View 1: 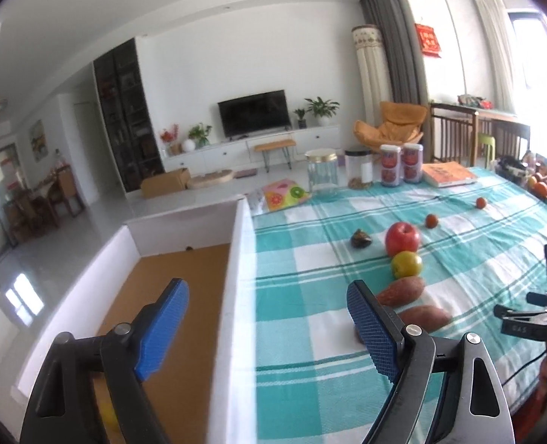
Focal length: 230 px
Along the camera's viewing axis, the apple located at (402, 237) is 34.7 cm out.
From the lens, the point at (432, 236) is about 40.4 cm away.
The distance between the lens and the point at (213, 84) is 254.1 cm.
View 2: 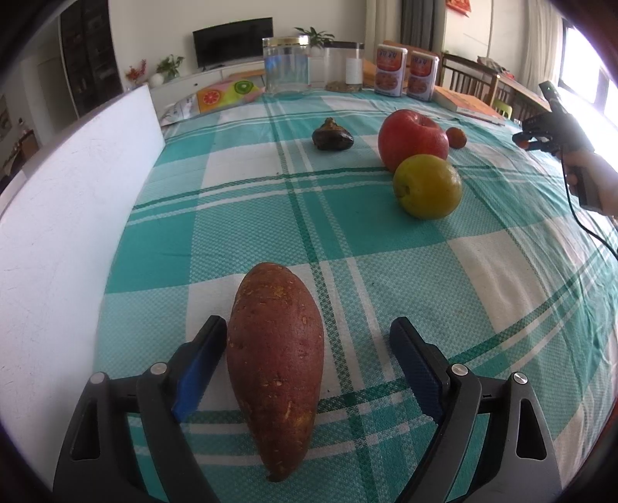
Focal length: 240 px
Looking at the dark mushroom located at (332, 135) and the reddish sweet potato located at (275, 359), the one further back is the dark mushroom.
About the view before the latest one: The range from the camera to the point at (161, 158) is 281.1 cm.
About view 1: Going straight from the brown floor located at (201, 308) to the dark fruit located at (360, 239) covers 30.9 cm.
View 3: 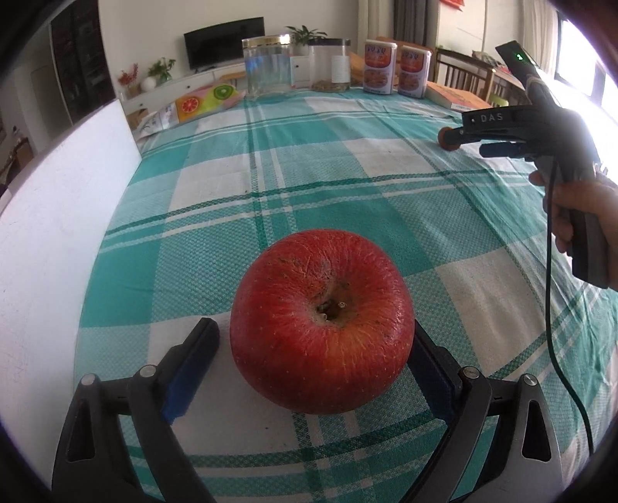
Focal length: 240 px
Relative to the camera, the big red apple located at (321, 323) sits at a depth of 7.3 cm.
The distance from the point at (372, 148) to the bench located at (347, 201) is 9.8 cm.
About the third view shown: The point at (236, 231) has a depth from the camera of 15.8 cm.
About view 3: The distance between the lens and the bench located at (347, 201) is 17.4 cm.
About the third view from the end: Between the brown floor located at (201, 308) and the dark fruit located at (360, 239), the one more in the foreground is the brown floor.
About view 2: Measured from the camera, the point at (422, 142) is 15.9 cm away.
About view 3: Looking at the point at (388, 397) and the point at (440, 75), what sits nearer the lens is the point at (388, 397).
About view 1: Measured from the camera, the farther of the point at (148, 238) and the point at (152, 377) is the point at (148, 238).
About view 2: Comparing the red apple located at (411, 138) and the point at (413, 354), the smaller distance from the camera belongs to the point at (413, 354).
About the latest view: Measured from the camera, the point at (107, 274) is 13.8 cm away.
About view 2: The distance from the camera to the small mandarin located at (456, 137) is 24.3 cm.
